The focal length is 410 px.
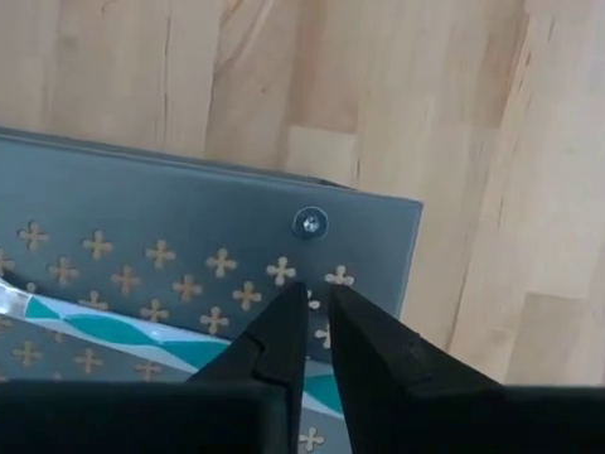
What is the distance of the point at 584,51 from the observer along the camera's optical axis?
0.869ft

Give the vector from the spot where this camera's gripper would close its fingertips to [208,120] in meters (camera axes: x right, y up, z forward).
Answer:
(-0.063, 0.084, 0.138)

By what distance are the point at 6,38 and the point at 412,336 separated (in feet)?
0.908

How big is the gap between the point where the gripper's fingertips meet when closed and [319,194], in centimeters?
2.8

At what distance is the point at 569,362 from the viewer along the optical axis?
303 millimetres

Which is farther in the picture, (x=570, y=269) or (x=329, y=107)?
(x=570, y=269)

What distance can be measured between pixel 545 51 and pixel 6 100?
331 millimetres

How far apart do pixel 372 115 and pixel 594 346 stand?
0.234m

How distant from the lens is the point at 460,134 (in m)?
0.266

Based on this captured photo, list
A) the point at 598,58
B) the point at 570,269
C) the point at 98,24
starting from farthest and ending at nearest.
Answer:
1. the point at 570,269
2. the point at 598,58
3. the point at 98,24

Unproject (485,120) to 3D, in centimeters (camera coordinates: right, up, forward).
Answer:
(11.7, 6.8, 26.6)

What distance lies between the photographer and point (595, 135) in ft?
0.904

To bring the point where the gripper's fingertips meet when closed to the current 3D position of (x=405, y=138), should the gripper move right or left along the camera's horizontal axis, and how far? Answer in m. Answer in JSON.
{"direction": "right", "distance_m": 0.059}

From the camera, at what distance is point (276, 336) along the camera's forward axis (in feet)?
0.241

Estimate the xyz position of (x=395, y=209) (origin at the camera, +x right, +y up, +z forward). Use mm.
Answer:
(25, 5, 113)

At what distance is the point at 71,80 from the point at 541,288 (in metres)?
0.335

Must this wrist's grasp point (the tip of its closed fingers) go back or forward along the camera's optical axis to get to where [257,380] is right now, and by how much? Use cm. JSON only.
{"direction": "back", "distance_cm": 5.1}

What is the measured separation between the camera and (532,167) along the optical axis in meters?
0.274

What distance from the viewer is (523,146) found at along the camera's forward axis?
0.891 feet

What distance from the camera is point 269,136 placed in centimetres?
25.3

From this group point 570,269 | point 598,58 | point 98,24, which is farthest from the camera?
point 570,269

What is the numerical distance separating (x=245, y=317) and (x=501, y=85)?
0.235 m

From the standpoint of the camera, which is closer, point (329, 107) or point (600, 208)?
point (329, 107)

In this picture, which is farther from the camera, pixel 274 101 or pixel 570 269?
pixel 570 269

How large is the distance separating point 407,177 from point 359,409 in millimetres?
207

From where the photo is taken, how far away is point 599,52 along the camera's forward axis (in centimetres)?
26.6

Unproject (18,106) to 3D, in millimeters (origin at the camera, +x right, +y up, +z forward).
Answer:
(-169, 72, 234)
